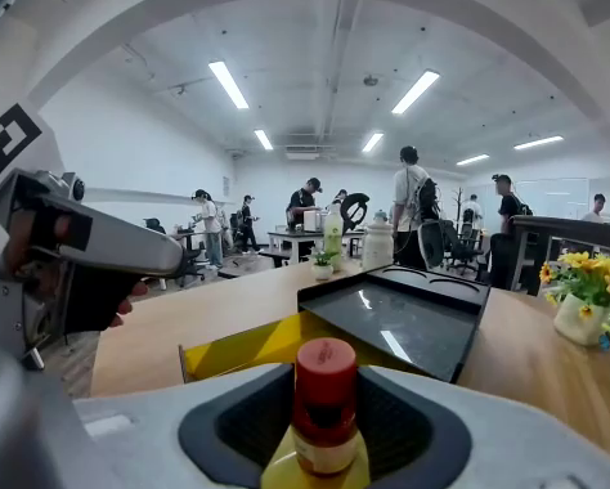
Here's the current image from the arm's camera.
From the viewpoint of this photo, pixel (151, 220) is 9ft away.
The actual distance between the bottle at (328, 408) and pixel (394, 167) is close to 21ft.
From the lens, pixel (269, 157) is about 19ft away.
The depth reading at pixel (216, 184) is 17ft.
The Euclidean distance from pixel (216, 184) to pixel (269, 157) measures 6ft.
